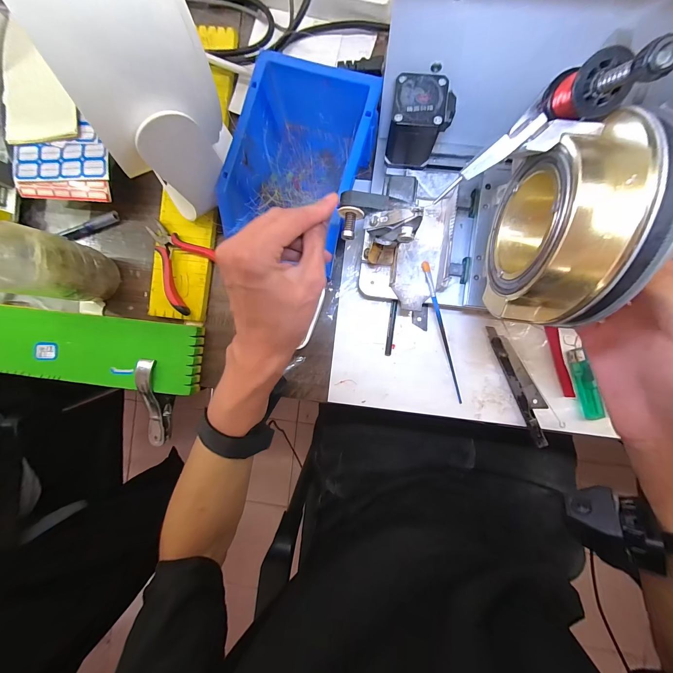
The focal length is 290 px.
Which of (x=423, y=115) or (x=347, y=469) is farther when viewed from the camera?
(x=347, y=469)

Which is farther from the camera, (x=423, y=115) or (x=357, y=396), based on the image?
(x=357, y=396)

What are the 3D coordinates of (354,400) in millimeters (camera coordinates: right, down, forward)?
(21, 75, 338)

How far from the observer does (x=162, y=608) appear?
0.23 metres

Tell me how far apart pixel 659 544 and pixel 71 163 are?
2.026 feet

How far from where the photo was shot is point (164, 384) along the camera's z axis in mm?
335

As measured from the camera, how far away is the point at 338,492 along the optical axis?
0.45m

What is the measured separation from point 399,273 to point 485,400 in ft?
0.57

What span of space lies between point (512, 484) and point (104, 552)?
738mm

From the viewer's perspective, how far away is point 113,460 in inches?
25.32

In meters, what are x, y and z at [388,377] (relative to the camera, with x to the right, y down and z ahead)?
(0.061, 0.047, 0.337)

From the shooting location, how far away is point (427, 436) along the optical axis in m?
0.44

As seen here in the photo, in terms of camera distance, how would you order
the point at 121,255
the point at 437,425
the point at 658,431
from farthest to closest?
the point at 437,425 > the point at 121,255 > the point at 658,431

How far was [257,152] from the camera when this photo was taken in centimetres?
29.1

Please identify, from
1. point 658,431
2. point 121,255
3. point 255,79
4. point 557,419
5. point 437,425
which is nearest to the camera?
point 658,431

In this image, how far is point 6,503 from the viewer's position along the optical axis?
44.5 cm

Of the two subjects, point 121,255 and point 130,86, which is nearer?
point 130,86

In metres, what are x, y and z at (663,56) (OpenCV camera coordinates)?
(0.129, -0.111, 0.114)

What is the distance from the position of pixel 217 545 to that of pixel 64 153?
45.3 cm

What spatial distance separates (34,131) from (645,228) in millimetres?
600

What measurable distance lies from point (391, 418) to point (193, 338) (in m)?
0.30

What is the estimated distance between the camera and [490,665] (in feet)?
0.81

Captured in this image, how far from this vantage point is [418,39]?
0.22 m
